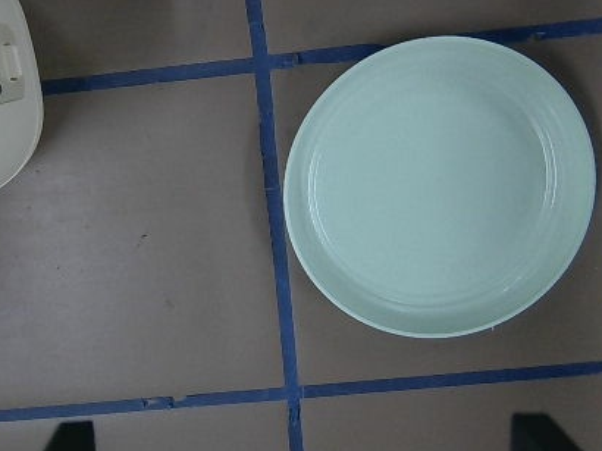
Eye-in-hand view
I want to know how far the small white latch panel seen at [0, 66] is from the camera.
(A) 9.3 inches
(B) 31.1 inches
(C) 13.9 inches
(D) 20.8 inches
(C) 13.9 inches
does the surface at [369, 260] sit further than 10 inches away from the lens
(A) No
(B) Yes
(B) Yes
Report the depth value at the surface at [168, 204].
(A) 31.8 inches
(B) 18.6 inches
(B) 18.6 inches
I'd like the distance from the camera to the surface at [22, 447].
(A) 20.5 inches
(B) 123.0 inches
(C) 37.2 inches
(D) 67.7 inches
(A) 20.5 inches
How far is the surface at [498, 200] from where the picture was taken?
(A) 11.9 inches
(B) 45.1 inches
(C) 18.5 inches
(D) 28.9 inches
(C) 18.5 inches
What's the z-distance of the surface at [416, 88] from the camera?
(A) 17.5 inches
(B) 7.3 inches
(C) 11.3 inches
(A) 17.5 inches
